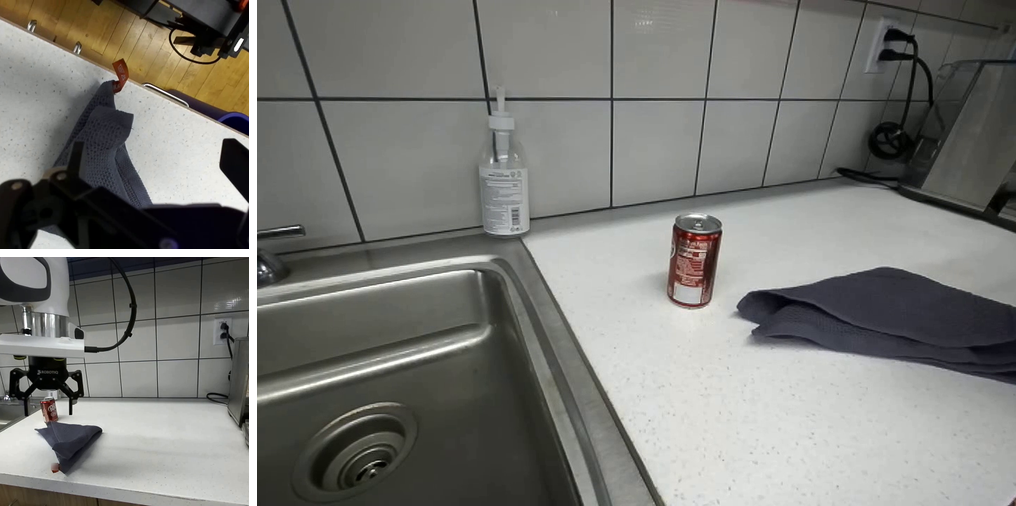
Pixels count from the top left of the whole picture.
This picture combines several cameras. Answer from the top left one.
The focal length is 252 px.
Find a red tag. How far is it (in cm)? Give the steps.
Position in the image: (120, 73)
Edges: (120, 59), (121, 90)
Size in pixels = sqrt((121 - 120)^2 + (90 - 59)^2) = 31 px
Actual size: about 3.3 cm
Depth = focal length * actual size / size in pixels = 252 * 3.3 / 31 = 26.8 cm
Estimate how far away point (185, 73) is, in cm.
123.6
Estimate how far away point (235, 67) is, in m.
1.26
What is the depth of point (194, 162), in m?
0.38
